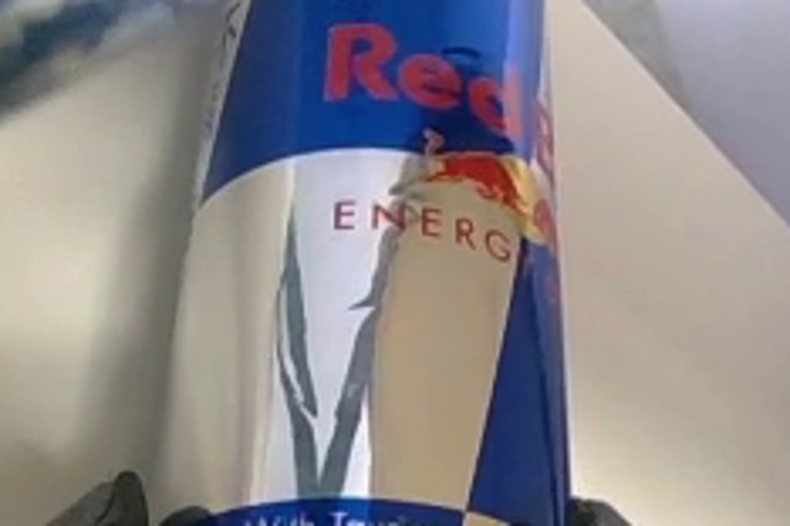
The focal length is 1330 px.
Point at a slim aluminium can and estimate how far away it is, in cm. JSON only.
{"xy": [359, 493], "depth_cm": 13.7}
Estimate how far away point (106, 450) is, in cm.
16.9
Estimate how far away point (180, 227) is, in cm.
19.6
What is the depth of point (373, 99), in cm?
16.5
